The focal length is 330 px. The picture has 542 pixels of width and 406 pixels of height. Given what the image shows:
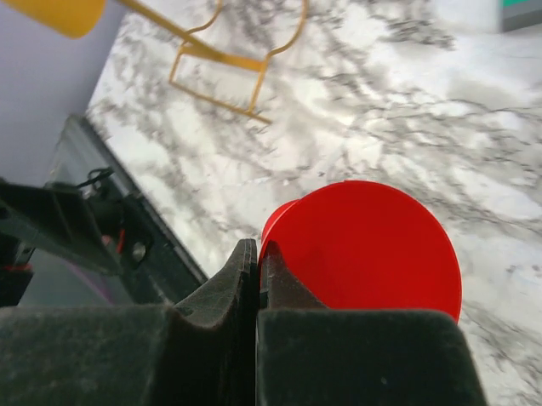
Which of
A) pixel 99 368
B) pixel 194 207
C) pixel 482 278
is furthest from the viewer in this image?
pixel 194 207

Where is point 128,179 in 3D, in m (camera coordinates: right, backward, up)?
(-0.248, -0.583, 0.042)

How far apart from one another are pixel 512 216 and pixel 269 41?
13.10 inches

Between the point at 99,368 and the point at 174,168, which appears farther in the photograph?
the point at 174,168

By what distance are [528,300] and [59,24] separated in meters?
0.48

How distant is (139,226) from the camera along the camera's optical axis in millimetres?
549

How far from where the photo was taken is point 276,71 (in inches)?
16.31

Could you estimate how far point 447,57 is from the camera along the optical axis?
30.5cm

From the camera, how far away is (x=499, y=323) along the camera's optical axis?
0.891 feet

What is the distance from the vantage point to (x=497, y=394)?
10.63 inches

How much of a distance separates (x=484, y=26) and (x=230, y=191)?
32.2 cm

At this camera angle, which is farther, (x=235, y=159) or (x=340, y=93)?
(x=235, y=159)

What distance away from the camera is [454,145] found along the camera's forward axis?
29.8 centimetres

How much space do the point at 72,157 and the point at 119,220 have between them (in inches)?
9.66

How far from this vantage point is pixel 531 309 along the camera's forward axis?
26.0 centimetres

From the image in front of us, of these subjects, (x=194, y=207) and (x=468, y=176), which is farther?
(x=194, y=207)

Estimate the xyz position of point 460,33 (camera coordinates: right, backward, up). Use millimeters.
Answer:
(173, -299, 154)

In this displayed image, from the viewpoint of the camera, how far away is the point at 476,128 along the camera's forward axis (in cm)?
28.8

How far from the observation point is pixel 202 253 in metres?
0.47

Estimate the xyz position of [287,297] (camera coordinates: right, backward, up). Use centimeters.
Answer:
(0.4, -8.2, -2.3)

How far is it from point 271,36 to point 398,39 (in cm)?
16.4

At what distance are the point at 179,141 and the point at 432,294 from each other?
441mm

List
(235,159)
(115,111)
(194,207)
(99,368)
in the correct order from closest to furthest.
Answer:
(99,368), (235,159), (194,207), (115,111)
